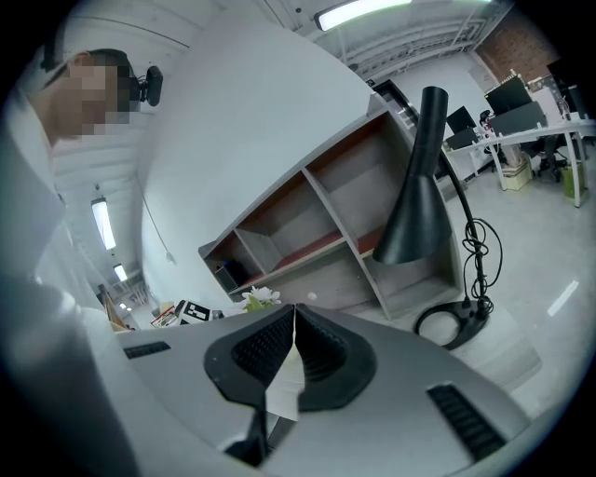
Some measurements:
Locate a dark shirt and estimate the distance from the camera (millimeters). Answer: no dark shirt in view
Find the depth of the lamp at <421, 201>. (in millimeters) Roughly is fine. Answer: 172
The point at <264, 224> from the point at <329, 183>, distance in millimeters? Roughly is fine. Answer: 310
